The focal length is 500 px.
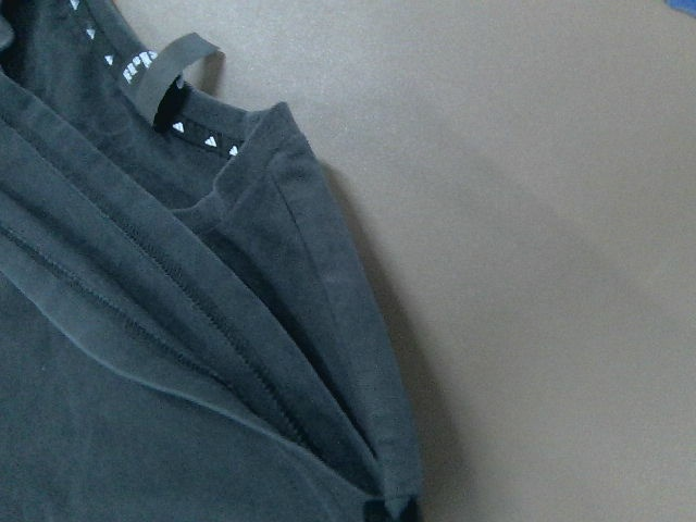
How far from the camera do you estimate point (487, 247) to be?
0.704 ft

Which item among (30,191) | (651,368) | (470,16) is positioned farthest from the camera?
(30,191)

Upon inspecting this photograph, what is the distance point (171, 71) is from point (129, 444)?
7.03 inches

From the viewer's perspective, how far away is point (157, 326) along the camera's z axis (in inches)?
9.08

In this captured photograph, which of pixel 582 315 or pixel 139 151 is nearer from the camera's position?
pixel 582 315

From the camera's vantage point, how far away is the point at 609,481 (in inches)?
7.82

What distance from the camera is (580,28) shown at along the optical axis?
212 mm

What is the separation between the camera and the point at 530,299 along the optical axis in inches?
8.25

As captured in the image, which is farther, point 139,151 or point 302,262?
point 139,151

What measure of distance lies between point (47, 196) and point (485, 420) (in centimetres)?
23.0

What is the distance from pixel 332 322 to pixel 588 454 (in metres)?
0.12

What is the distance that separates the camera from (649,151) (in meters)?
0.20

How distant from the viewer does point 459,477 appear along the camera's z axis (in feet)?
0.69

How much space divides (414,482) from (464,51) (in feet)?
0.58

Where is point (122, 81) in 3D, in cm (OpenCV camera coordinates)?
(-11.5, -9.1, 25.5)

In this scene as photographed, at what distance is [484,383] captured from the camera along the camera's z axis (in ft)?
0.69

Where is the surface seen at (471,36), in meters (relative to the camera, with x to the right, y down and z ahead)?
(0.054, -0.098, 0.222)

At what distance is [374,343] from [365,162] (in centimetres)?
8.3

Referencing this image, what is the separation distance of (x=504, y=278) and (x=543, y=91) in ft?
0.27

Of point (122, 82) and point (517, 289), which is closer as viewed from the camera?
point (517, 289)

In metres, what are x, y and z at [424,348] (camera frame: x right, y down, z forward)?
(0.033, 0.039, 0.218)

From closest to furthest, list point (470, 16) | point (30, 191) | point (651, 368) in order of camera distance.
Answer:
point (651, 368) → point (470, 16) → point (30, 191)

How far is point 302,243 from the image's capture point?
0.716ft
